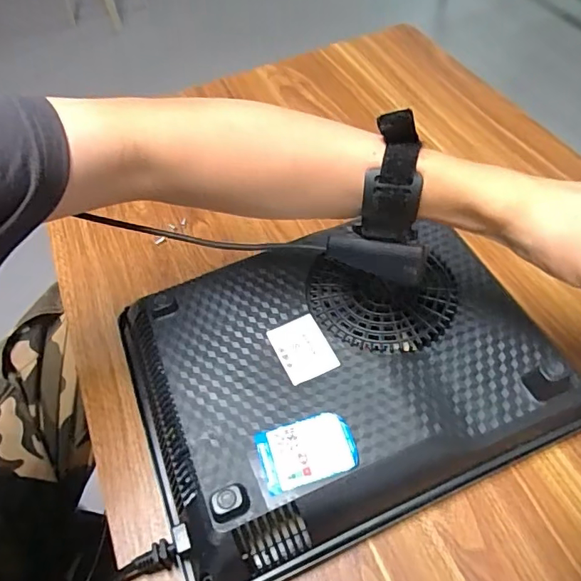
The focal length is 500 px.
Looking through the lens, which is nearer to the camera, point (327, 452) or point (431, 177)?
point (431, 177)

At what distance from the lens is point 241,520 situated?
32.2 cm

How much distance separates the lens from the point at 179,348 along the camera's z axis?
0.41m

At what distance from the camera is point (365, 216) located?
333 millimetres

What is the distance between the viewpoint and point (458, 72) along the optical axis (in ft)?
2.31

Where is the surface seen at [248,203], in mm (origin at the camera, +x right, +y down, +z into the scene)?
(-29, -60, 346)

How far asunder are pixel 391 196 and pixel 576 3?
257.0 centimetres

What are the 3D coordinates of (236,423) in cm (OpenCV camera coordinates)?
(-3.9, 9.8, 36.5)

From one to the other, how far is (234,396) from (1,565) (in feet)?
1.06

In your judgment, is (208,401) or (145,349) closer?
(208,401)

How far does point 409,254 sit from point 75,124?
228 mm

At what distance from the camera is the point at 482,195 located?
11.85 inches

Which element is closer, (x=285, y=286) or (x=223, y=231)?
(x=285, y=286)

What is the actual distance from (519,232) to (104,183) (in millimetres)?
258

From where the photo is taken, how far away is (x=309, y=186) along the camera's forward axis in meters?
0.33

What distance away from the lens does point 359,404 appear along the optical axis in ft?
1.20

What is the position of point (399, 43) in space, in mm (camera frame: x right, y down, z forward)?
(160, -363, 742)

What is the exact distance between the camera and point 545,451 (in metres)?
0.39

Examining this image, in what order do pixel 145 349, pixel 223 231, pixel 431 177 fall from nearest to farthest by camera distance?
pixel 431 177 < pixel 145 349 < pixel 223 231

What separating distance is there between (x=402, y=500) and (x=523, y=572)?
0.09 m

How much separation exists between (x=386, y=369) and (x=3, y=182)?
28.2 centimetres

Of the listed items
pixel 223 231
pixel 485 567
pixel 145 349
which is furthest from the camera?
pixel 223 231

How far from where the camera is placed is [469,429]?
0.36 meters
